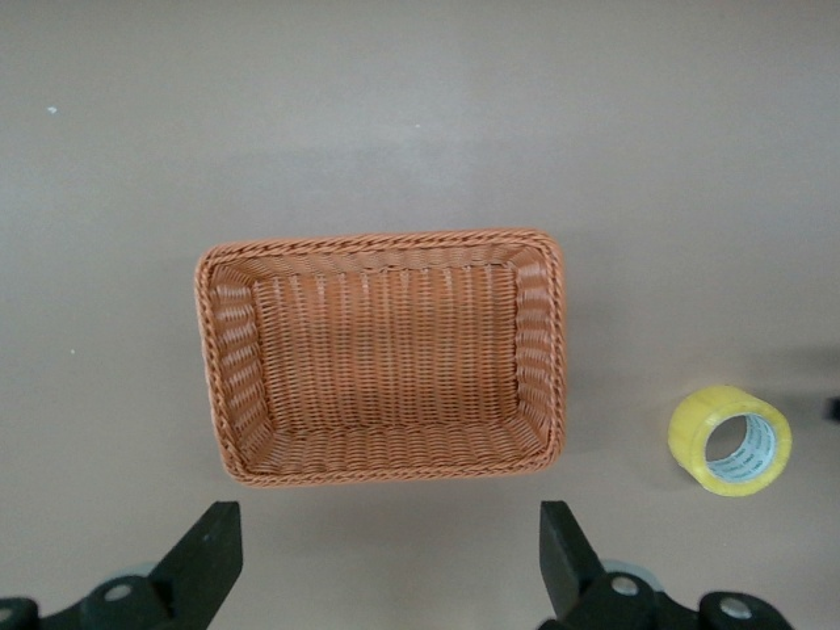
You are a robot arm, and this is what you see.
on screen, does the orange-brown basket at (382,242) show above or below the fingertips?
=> The orange-brown basket at (382,242) appears above the fingertips in the photo.
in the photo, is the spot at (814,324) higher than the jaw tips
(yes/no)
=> Yes.
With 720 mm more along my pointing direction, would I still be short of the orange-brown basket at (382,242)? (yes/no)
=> No.
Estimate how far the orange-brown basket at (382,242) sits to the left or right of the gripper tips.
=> To line the gripper up with the orange-brown basket at (382,242), it needs to move 28 mm to the left.
